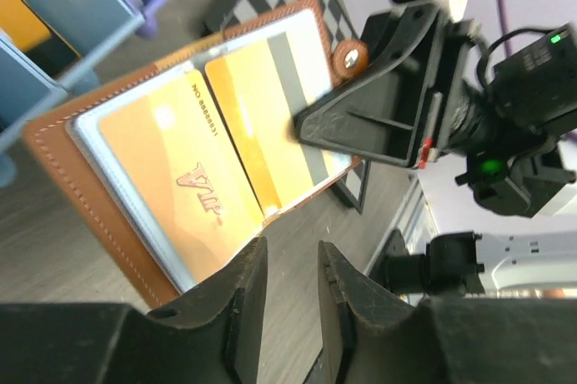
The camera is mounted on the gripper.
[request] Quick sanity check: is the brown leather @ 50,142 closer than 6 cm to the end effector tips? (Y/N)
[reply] N
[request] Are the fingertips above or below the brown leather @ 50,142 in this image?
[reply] below
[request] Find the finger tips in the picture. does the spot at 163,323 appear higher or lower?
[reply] lower
